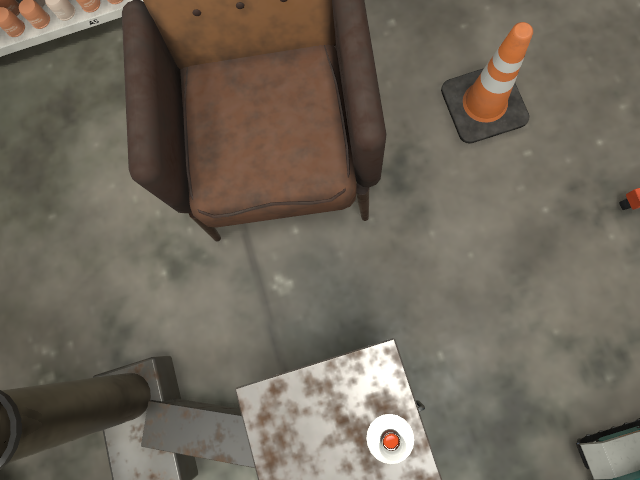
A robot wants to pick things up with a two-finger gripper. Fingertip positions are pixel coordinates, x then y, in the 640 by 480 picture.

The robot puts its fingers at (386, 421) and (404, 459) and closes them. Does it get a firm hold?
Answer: Yes

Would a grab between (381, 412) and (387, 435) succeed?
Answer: Yes

